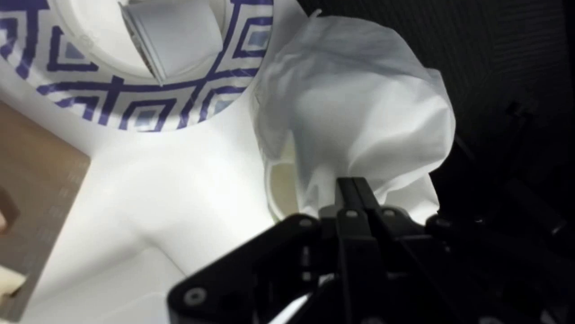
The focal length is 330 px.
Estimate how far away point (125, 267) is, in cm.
28.5
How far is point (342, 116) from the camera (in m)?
0.166
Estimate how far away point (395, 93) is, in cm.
16.1
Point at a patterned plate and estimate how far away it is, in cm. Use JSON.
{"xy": [124, 104], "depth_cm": 20.5}
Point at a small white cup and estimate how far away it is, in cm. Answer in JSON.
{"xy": [172, 25], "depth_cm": 18.3}
